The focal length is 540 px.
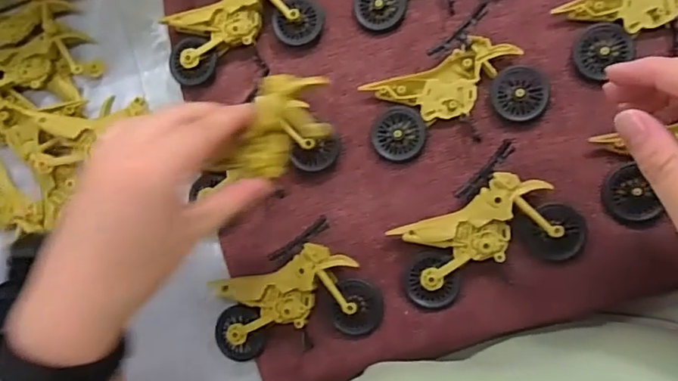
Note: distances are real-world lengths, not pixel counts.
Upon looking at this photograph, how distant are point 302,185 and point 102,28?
0.712 ft

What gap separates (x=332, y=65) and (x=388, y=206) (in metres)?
0.111

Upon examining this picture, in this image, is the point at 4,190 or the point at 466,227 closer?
the point at 466,227

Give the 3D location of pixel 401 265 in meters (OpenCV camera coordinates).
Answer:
(0.043, 0.051, 0.368)

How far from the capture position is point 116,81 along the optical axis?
43.2cm

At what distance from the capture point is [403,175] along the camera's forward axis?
1.234 feet

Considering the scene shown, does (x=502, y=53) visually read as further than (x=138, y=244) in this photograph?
Yes

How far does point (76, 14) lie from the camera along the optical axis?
44.3 centimetres

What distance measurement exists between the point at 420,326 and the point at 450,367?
0.133 feet

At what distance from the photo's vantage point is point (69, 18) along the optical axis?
440 millimetres

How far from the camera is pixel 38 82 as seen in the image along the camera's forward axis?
0.428 m

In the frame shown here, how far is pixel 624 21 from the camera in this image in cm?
35.3

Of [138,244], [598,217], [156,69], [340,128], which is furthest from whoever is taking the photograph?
[156,69]

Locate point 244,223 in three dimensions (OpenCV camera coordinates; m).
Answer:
(-0.069, 0.024, 0.395)

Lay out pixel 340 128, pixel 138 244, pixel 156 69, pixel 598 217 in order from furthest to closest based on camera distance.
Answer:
pixel 156 69 → pixel 340 128 → pixel 598 217 → pixel 138 244

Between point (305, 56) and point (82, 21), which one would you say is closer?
point (305, 56)

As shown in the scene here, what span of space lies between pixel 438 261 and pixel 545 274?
0.069 m

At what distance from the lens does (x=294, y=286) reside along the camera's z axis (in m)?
0.367

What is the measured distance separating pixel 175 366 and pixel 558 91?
33.3 centimetres

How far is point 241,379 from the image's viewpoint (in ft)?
1.290

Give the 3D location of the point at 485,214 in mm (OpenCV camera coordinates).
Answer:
(94, 15, 346)

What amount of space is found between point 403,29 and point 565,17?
0.109 metres

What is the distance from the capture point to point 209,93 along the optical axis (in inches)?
16.26
